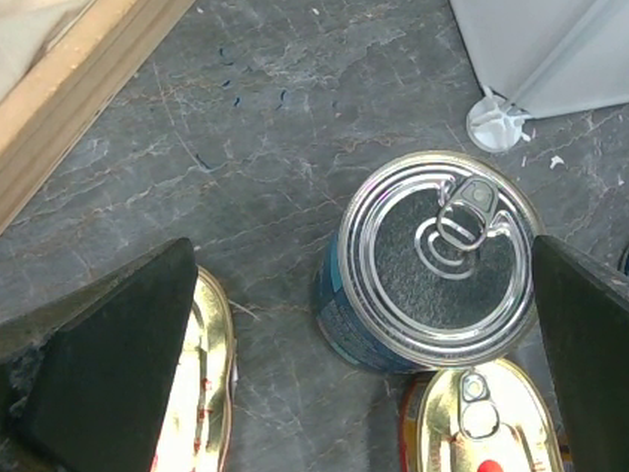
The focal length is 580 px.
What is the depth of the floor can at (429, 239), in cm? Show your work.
True size ≈ 8.6 cm
Edge pixels: (419, 370), (437, 151)
Size in pixels = sqrt((437 - 419)^2 + (370 - 151)^2) = 220 px
Distance = focal length * true size / size in pixels = 580 * 8.6 / 220 = 22.7 cm
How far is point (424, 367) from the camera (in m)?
0.212
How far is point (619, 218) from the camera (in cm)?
37.2
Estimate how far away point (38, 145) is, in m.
0.286
